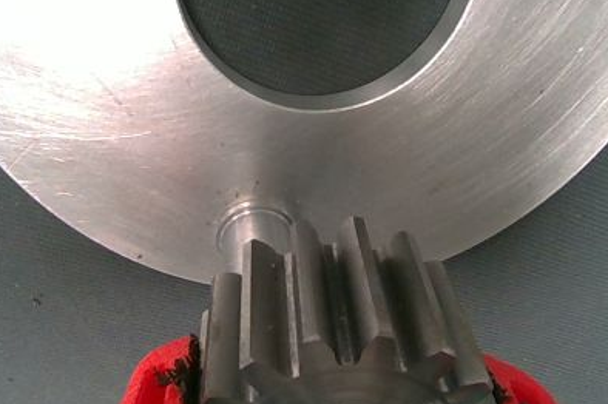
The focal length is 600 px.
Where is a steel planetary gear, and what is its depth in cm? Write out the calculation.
Pixel: (346, 389)
Opposite edges: (203, 385), (482, 358)
Apparent size = sqrt((482 - 203)**2 + (385 - 358)**2) = 280 px
Real size ~ 3.6 cm
Distance from the camera = focal length * real size / apparent size = 600 * 3.6 / 280 = 7.7 cm
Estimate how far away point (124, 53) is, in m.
0.10
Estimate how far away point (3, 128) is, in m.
0.11
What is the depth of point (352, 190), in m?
0.12
